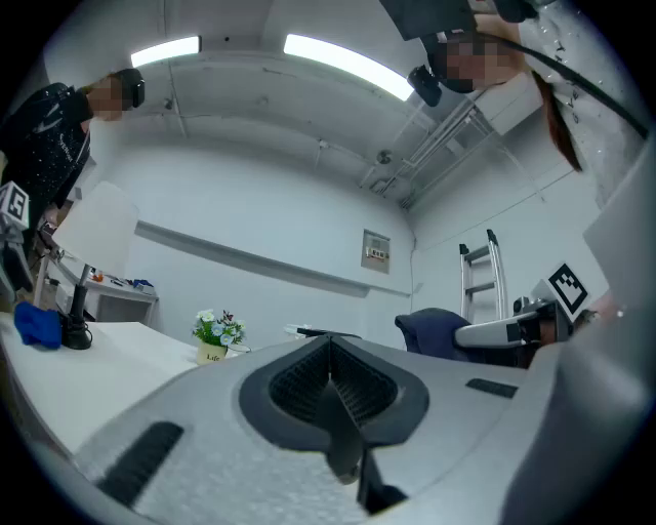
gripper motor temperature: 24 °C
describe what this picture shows A fisheye view past a grey and black gripper into a white room with two people whose faces are blurred, a white table with a pot of flowers and a blue cloth-like item, a ladder against the wall and black-and-white square markers.
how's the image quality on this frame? Well lit, a bit soft, heavy fisheye distortion
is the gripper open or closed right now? Looks closed
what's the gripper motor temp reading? 24 °C
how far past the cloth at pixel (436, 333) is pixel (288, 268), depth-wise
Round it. Approx. 1.7 m
